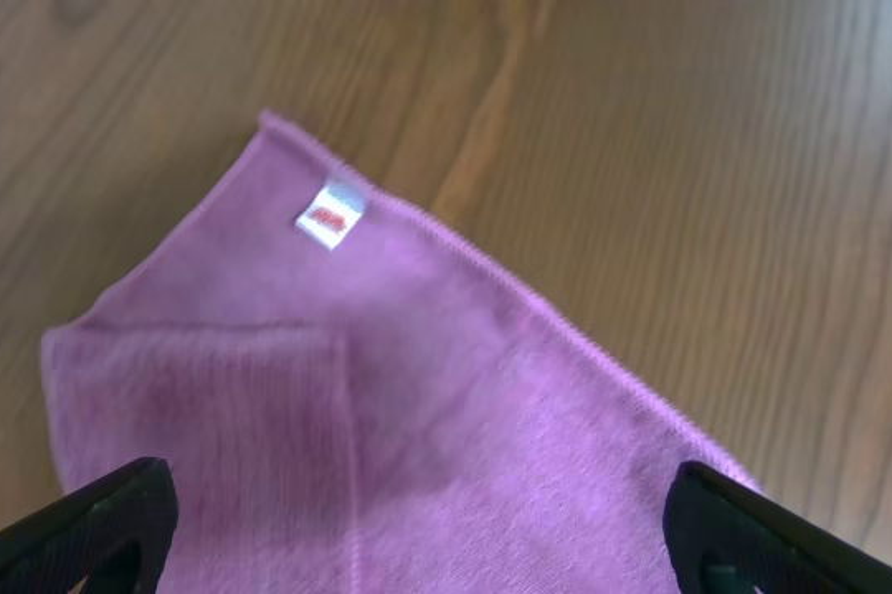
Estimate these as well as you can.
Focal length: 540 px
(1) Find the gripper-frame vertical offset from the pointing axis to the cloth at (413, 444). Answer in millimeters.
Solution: Down by 74 mm.
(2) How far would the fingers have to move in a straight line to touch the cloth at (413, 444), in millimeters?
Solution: 120 mm.
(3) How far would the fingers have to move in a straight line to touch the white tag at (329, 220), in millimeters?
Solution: 170 mm.
